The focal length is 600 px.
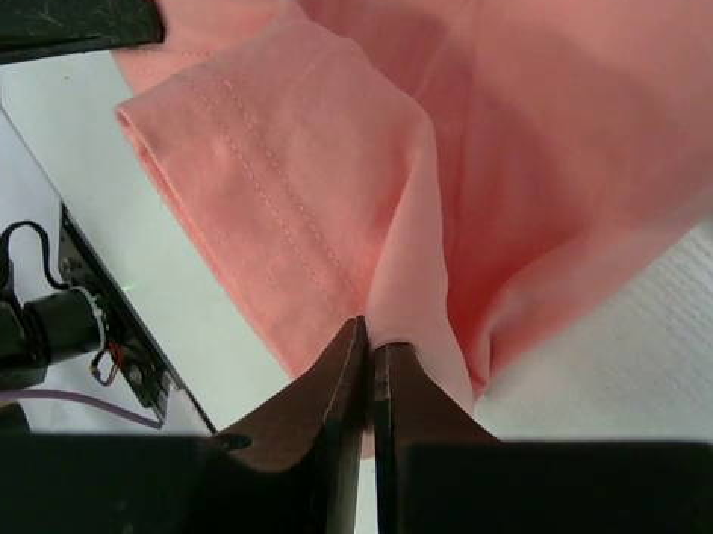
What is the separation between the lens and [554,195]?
209 mm

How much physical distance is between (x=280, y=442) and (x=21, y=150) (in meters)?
0.69

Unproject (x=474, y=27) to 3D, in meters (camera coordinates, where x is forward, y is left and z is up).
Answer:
(0.217, -0.044, 0.089)

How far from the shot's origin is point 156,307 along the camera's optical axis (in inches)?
20.14

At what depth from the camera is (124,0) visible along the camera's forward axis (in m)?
0.18

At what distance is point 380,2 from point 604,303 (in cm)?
15.4

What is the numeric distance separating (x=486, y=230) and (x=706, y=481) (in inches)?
8.08

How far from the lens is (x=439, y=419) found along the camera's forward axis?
0.274ft

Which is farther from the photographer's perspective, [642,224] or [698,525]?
[642,224]

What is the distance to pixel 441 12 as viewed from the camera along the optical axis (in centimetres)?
22.6

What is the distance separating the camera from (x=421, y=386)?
0.10m

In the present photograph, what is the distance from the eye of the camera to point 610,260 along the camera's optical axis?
0.20 meters

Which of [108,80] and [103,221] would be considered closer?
[108,80]

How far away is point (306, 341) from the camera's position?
153 mm

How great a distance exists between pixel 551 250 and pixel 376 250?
9.4 cm

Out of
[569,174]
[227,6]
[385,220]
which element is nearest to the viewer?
[385,220]

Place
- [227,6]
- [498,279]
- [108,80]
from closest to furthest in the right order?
[227,6] < [498,279] < [108,80]

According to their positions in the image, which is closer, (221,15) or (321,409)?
(321,409)

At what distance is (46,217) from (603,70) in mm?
625

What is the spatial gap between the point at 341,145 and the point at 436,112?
0.319 ft

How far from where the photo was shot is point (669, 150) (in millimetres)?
178

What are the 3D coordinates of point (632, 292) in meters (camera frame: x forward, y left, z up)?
(0.205, -0.099, -0.009)

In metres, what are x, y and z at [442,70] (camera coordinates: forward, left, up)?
(0.233, -0.034, 0.078)
